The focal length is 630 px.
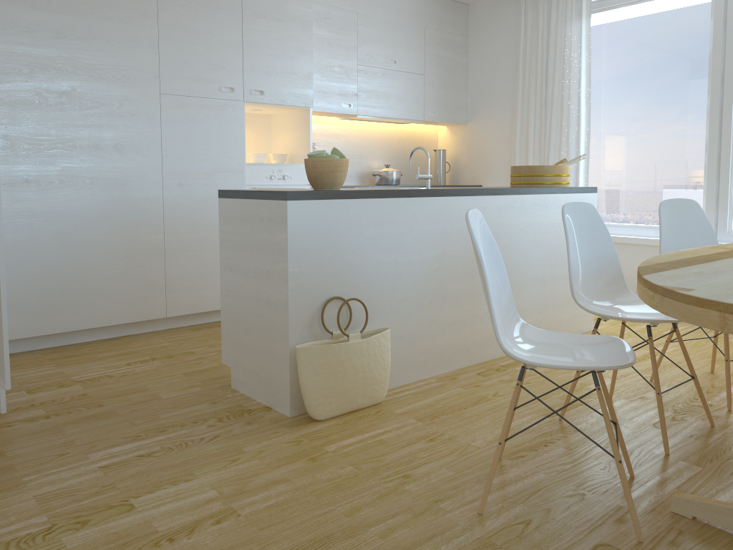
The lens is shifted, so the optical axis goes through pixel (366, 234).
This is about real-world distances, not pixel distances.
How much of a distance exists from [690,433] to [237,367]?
6.41 ft

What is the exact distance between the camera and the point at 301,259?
2652 mm

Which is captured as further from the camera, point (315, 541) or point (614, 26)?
point (614, 26)

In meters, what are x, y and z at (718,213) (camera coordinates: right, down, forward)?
(2.58, -0.16, 4.65)

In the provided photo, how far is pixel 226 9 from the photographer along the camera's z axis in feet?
14.1

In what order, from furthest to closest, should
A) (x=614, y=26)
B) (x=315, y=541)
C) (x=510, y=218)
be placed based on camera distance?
(x=614, y=26) → (x=510, y=218) → (x=315, y=541)

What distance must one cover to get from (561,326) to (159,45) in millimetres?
3095

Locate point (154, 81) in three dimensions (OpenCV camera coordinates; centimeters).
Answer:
(-134, -97, 402)

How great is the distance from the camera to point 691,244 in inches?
125

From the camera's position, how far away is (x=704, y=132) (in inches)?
184

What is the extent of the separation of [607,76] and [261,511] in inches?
180

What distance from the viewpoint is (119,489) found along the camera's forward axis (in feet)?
6.70

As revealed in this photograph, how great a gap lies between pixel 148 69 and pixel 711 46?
3.93m

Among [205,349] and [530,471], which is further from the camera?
[205,349]

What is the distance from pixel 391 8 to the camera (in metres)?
5.53

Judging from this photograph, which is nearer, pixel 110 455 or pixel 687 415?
pixel 110 455

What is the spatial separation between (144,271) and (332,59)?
2.30m

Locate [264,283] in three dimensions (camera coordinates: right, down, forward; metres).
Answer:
(-0.44, 0.21, 2.76)

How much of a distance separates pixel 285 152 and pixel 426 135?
73.8 inches

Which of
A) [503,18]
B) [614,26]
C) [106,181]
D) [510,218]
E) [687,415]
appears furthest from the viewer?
[503,18]

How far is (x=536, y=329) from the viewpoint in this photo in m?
2.18

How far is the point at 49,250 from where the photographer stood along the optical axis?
368cm

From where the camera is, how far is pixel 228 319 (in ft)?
9.95
